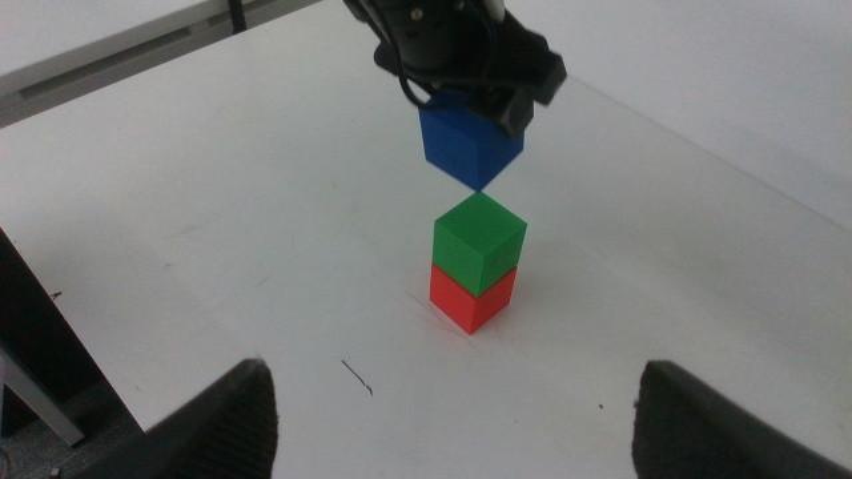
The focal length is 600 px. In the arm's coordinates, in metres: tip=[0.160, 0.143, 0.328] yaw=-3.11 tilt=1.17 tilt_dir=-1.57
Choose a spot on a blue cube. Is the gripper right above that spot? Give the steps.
Blue cube: at (467, 141)
Going straight down, the gripper lands: below the image
Offset right in the image ~ 0.027 m
Offset up in the image ~ 0.256 m
Image right, in the arm's axes = (cos(yaw), sin(yaw)) = (cos(-3.11), sin(-3.11)) = (-1.000, -0.032)
Image up, in the arm's axes = (-sin(yaw), cos(yaw)) = (0.032, -1.000)
Move = offset right * image right + offset up * image up = 0.027 * (-1.000, -0.032) + 0.256 * (0.032, -1.000) = (-0.019, -0.257) m
New position = tip + move = (0.160, 0.143) + (-0.019, -0.257) = (0.141, -0.114) m
Distance to move = sqrt((-0.019)**2 + (-0.257)**2) = 0.258 m
Lined up (within 0.02 m)? 0.258 >= 0.02, so no
